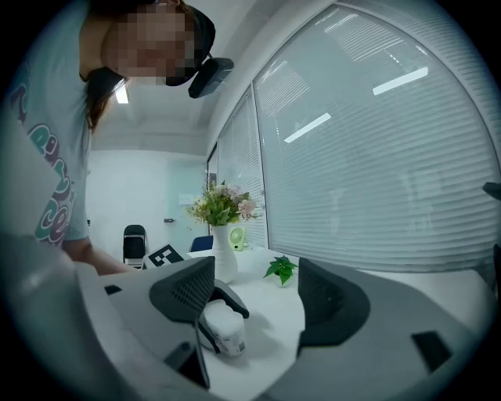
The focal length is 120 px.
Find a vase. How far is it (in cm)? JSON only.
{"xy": [224, 262], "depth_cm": 35.1}
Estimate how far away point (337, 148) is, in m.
0.387
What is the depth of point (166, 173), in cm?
203.6
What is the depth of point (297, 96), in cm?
51.7
